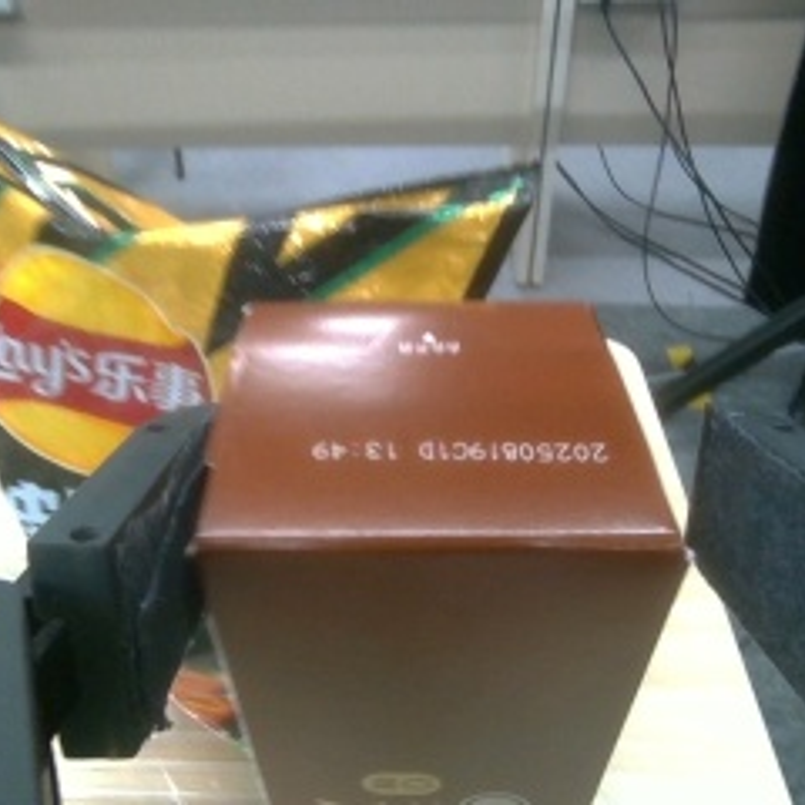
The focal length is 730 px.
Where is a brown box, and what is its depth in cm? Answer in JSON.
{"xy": [441, 558], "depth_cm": 7.7}
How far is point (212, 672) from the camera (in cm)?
18.7
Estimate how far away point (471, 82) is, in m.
1.41
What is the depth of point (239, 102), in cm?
143.1
